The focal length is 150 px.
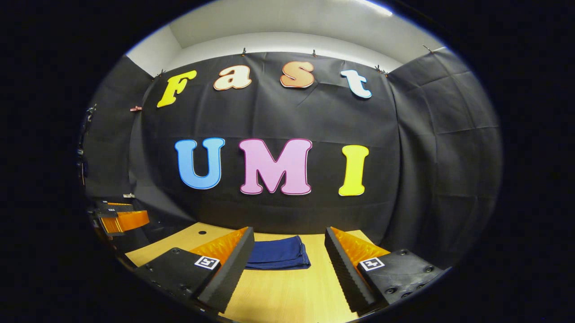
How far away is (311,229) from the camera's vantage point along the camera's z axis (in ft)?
2.462

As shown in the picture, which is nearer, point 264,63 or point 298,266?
point 298,266

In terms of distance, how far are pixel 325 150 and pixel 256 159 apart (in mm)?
346

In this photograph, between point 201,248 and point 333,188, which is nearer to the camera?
point 201,248

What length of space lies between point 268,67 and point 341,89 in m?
0.471

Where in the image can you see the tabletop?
[287,291]

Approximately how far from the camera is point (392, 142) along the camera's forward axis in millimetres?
724

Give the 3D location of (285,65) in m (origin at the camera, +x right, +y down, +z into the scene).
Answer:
(-0.021, -0.707, 0.698)

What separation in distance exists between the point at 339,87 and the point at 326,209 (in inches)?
31.66

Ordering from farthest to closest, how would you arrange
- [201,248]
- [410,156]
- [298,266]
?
[410,156]
[298,266]
[201,248]

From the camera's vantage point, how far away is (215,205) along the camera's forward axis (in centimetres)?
70.7

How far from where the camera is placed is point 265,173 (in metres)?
0.686

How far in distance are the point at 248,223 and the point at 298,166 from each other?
0.465 meters

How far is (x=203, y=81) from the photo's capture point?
0.657 m

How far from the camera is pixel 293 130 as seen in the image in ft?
2.261

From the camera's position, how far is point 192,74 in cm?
65.6

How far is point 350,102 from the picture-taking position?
0.712 meters

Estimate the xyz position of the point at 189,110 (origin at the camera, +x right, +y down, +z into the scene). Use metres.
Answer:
(-0.597, -0.378, 0.660)
